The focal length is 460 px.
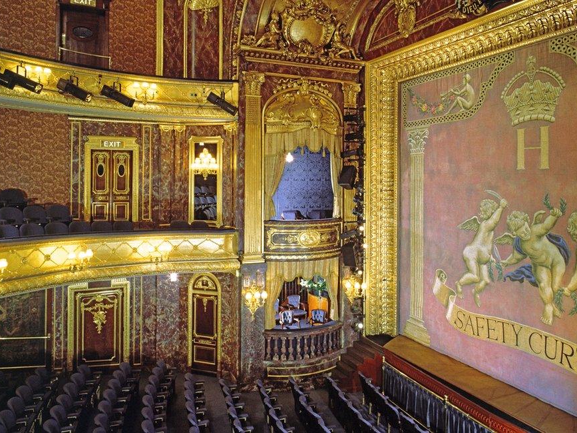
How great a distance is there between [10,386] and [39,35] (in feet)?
26.0

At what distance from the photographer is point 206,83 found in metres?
10.8

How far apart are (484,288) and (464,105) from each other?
3611 mm

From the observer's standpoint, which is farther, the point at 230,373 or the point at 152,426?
the point at 230,373

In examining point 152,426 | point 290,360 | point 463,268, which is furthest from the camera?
point 290,360

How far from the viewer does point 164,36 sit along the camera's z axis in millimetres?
11508

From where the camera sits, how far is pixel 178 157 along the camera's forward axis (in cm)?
1157

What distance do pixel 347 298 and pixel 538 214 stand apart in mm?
5035

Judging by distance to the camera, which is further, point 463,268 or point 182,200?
point 182,200

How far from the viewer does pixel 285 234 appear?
35.1 feet

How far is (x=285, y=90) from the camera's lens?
1080 cm

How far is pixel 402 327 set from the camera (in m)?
10.8

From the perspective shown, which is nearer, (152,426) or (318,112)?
(152,426)

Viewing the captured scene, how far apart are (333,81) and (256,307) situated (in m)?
5.71

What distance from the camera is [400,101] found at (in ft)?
35.7

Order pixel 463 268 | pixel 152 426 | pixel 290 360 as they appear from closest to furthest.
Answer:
1. pixel 152 426
2. pixel 463 268
3. pixel 290 360

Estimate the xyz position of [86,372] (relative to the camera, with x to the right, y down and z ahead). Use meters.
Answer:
(-4.44, 3.43, 10.15)

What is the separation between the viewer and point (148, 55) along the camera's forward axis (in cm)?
1166

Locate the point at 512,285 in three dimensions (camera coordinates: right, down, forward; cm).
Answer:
(402, 123, 816)

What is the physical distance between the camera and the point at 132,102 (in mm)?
9643

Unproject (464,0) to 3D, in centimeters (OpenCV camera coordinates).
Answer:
(331, -405, 858)

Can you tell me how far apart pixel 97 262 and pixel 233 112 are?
442 cm

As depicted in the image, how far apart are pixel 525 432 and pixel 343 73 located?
839 centimetres
